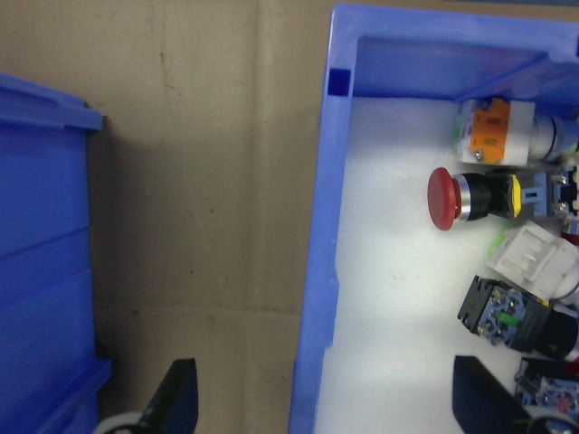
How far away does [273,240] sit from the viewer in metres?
0.30

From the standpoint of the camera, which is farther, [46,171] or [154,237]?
[154,237]

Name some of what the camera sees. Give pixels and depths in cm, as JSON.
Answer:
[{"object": "red push-button", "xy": [449, 198], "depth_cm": 23.8}]

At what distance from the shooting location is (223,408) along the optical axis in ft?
1.05

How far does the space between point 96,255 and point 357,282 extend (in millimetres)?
194

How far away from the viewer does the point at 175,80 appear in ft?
0.97

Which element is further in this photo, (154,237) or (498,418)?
(154,237)

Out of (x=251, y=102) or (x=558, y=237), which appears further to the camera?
(x=251, y=102)

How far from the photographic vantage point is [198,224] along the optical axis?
0.31m

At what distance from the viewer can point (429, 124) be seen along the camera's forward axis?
0.879 feet

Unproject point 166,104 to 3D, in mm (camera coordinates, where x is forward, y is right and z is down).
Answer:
(297, -90, -80)

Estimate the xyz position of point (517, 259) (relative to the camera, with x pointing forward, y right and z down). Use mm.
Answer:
(247, 133, 26)

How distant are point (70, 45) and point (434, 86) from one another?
24.9 centimetres

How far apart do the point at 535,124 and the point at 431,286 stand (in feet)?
0.39

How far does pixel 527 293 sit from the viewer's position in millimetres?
251

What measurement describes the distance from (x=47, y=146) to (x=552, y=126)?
0.961 feet

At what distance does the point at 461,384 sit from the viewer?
139mm

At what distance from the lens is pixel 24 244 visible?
0.757 feet
